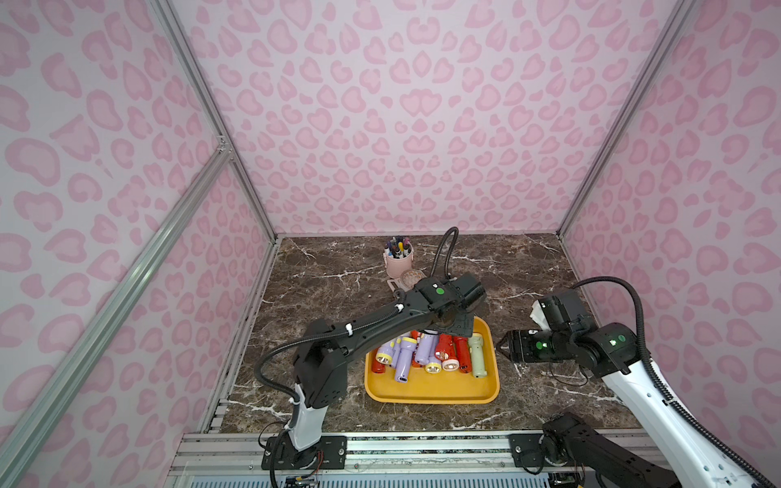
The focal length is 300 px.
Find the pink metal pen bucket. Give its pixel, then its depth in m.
(397, 269), 1.037 m
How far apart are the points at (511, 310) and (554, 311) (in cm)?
46.7
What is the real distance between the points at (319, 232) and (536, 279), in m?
0.86
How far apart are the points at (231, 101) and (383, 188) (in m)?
0.52
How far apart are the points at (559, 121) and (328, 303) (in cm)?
93.1
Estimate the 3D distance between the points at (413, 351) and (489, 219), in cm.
63.8
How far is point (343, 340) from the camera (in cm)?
47.5
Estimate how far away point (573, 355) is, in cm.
51.4
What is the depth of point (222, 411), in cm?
83.0
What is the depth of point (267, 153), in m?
1.00
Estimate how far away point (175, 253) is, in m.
0.77
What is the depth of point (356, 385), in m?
0.86
